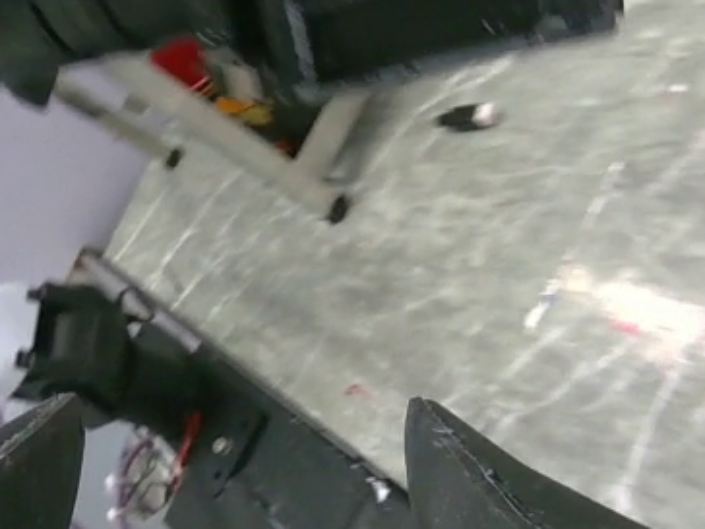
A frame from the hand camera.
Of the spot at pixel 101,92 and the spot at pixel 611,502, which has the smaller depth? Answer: spot at pixel 611,502
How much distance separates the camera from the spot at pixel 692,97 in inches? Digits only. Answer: 16.2
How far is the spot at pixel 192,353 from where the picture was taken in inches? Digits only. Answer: 23.7
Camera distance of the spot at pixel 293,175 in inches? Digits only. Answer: 20.7
